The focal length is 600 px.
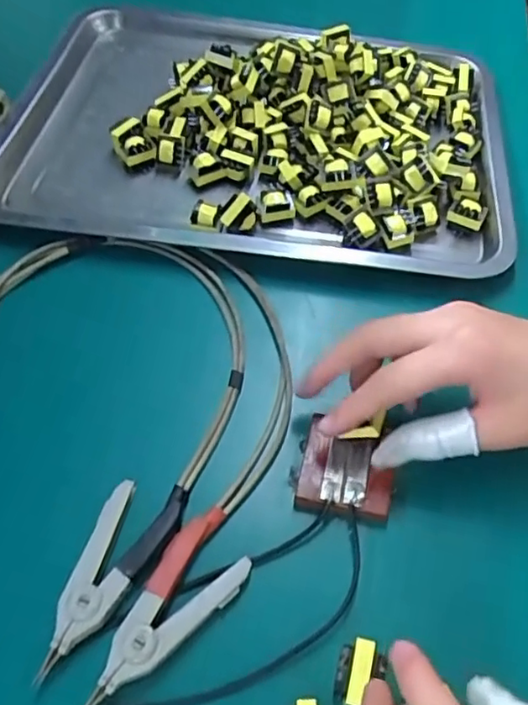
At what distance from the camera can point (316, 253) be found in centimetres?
38.8

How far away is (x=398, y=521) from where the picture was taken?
1.042ft

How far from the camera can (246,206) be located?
0.41m

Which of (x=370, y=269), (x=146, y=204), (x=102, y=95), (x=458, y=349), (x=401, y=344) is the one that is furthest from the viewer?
(x=102, y=95)

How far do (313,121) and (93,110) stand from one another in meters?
0.19

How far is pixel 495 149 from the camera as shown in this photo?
45.1 centimetres

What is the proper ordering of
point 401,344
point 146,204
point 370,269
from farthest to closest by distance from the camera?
point 146,204 > point 370,269 > point 401,344

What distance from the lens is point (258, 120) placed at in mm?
448

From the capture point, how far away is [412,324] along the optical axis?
0.29 m

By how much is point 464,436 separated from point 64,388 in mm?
252

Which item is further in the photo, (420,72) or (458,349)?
(420,72)

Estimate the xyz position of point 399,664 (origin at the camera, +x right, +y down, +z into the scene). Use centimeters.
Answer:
(5.4, 12.3, 24.6)

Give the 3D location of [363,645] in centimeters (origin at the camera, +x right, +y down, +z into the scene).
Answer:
(4.3, 12.5, 26.8)

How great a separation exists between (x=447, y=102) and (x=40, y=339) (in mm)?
366

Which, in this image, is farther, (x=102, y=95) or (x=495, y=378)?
(x=102, y=95)

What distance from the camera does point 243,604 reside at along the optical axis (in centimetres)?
29.6

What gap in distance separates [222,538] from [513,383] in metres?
0.16

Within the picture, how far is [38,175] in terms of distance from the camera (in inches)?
17.73

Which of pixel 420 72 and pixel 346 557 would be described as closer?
pixel 346 557

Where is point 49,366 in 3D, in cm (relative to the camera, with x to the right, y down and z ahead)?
(-13.6, 0.8, 39.7)

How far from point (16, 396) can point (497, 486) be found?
0.960 ft

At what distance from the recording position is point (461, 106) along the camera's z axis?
1.543 feet

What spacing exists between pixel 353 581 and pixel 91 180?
0.33 m
